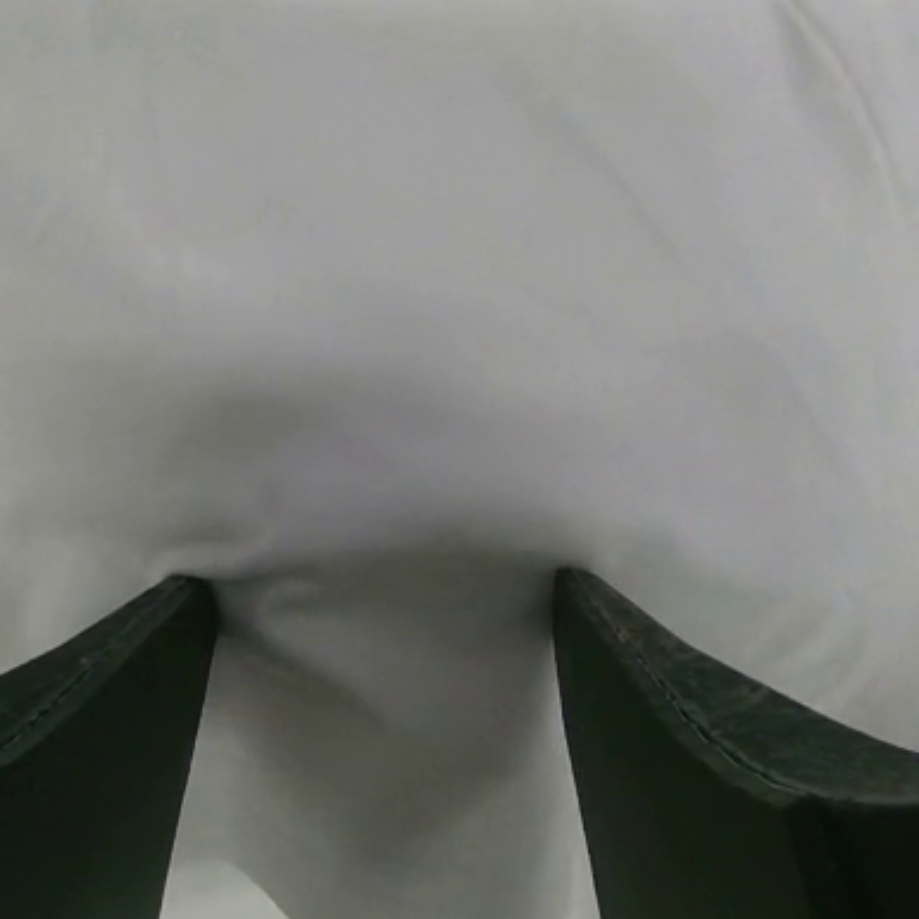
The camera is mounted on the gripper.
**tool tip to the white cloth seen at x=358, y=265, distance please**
Approx. 0.051 meters.

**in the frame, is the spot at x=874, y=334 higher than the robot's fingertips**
Yes.

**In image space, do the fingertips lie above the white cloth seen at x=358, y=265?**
No.

